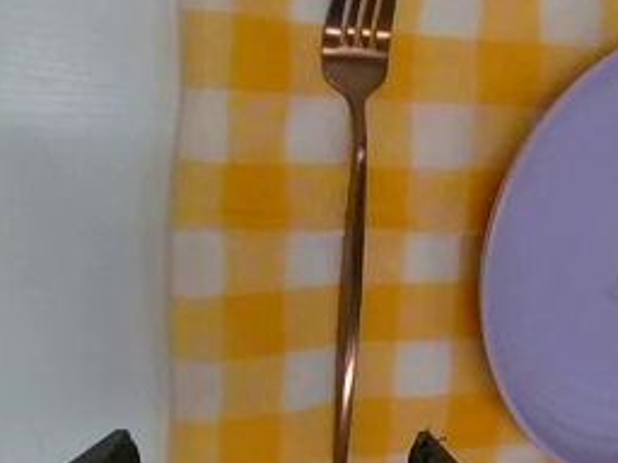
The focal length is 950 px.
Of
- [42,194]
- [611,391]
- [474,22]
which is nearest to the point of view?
[42,194]

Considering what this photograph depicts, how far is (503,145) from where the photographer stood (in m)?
0.39

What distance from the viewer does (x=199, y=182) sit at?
33.9 cm

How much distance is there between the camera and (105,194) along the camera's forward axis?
0.34 metres

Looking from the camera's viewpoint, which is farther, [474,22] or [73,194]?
[474,22]

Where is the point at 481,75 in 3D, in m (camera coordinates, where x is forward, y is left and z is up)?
(0.379, -0.067, 0.060)

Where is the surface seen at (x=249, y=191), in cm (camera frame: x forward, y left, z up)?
(34.7, 2.1, 1.4)

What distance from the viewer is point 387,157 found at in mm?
370

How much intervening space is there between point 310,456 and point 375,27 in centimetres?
16.7

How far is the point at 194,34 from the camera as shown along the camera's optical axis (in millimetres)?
334

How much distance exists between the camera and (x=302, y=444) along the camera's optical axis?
371 mm

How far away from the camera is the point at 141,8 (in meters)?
0.34

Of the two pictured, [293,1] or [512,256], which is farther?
[512,256]

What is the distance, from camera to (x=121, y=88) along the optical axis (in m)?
0.34

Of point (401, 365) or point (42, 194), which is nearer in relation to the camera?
point (42, 194)

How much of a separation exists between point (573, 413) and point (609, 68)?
0.15 meters

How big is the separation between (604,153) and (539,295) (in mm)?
65

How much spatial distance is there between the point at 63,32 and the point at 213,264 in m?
0.09

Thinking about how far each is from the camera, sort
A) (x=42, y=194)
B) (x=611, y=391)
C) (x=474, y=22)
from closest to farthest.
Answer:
(x=42, y=194) < (x=474, y=22) < (x=611, y=391)

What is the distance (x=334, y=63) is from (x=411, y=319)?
10.5cm

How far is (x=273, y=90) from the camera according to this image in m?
0.35

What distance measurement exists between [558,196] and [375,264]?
0.277 ft

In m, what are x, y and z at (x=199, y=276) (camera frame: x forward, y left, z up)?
(0.342, 0.039, -0.016)
